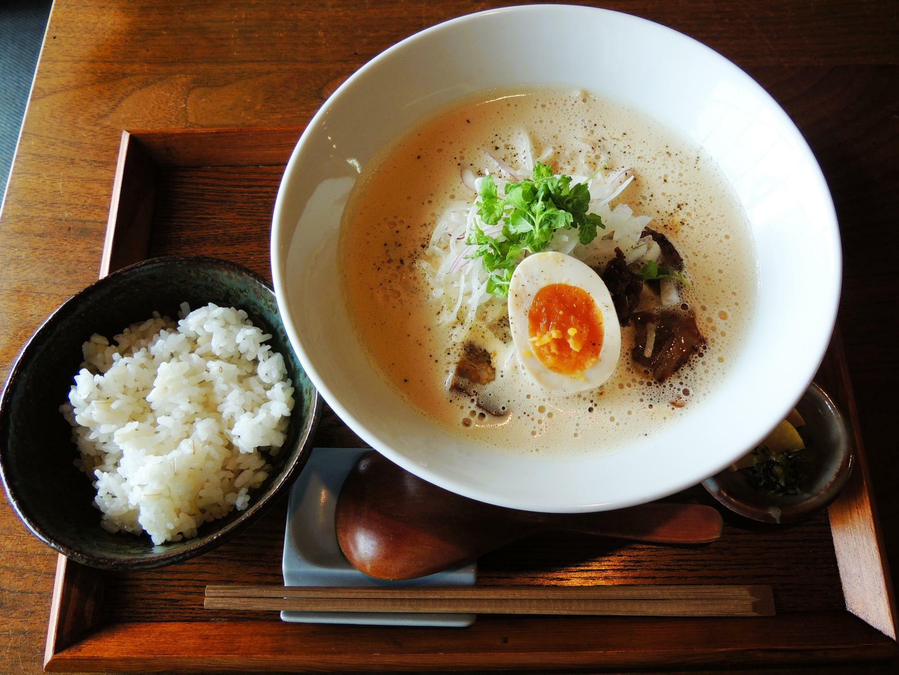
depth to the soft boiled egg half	311 mm.
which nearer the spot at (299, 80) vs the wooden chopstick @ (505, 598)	The wooden chopstick @ (505, 598).
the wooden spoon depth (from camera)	311 mm.
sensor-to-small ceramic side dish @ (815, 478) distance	311 mm.
